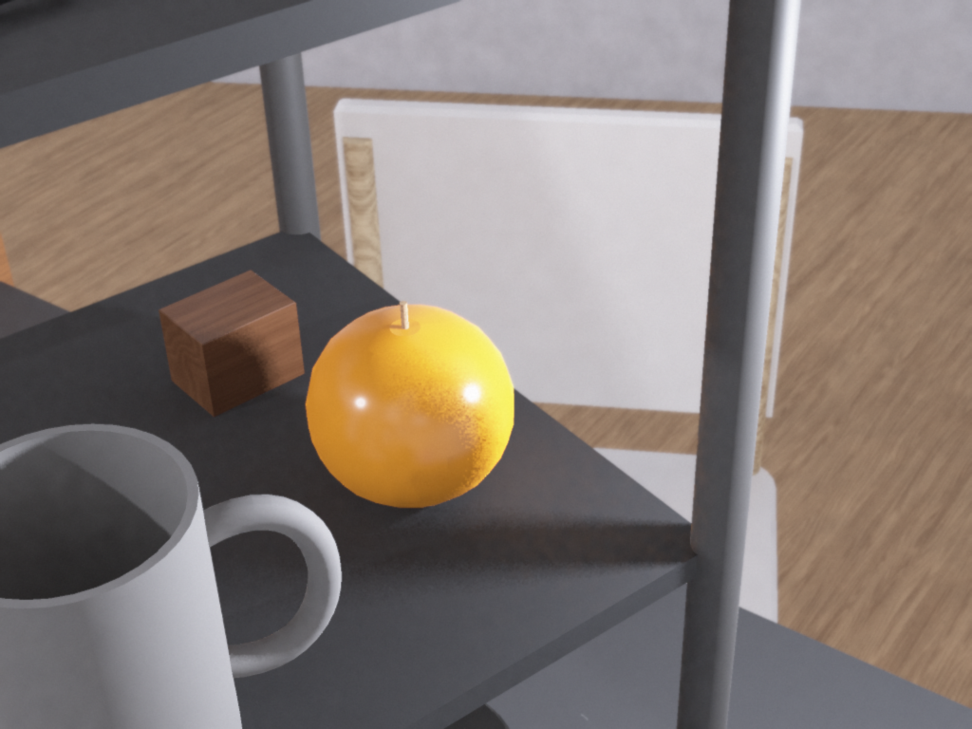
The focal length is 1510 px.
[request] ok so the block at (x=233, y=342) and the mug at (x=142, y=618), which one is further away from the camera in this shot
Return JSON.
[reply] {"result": "block"}
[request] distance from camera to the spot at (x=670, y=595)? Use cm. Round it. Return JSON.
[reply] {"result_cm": 85}
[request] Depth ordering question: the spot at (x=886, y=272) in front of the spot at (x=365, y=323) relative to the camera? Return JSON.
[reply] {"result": false}
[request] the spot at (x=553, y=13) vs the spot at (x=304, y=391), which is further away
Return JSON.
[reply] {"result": "spot at (x=553, y=13)"}
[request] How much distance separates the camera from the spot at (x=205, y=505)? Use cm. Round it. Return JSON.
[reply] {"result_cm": 55}
